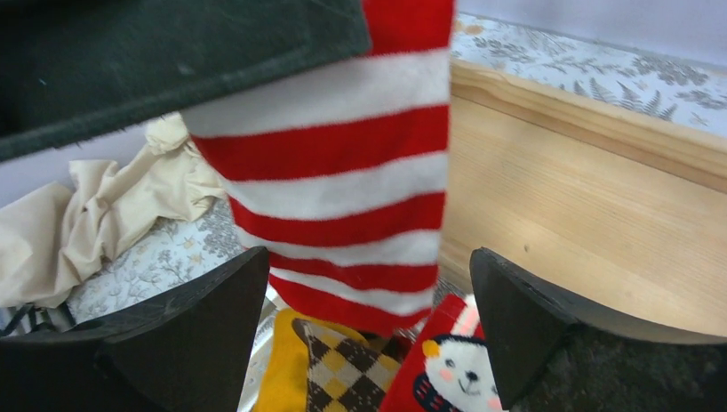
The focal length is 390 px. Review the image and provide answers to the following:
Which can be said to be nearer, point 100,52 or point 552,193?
point 100,52

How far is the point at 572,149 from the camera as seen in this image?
416 mm

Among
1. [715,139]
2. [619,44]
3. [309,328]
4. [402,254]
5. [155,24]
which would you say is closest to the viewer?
[155,24]

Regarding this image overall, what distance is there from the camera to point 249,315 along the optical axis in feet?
0.42

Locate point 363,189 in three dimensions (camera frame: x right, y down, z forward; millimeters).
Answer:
(0, -5, 115)

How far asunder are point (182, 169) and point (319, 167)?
1.650ft

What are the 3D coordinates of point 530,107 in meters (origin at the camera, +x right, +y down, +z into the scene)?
(0.191, -0.113, 0.436)

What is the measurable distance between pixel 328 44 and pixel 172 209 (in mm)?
490

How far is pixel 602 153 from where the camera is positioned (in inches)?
15.88

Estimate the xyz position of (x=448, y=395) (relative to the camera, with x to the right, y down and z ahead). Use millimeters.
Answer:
(52, 116, 232)

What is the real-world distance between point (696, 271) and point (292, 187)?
36.7 centimetres

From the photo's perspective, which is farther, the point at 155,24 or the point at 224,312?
the point at 224,312

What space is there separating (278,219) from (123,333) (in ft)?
0.19

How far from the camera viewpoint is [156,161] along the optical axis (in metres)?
0.58

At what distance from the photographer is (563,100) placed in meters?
0.40

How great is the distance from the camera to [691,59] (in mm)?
470

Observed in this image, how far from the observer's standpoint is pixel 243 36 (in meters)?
0.07

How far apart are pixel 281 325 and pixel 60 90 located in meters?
0.28

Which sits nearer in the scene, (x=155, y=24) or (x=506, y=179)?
(x=155, y=24)

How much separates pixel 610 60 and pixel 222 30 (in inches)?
22.11

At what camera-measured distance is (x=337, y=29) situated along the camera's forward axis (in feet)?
0.25

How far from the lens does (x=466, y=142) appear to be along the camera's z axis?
458mm

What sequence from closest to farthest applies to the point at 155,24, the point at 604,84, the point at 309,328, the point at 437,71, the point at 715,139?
the point at 155,24
the point at 437,71
the point at 309,328
the point at 715,139
the point at 604,84
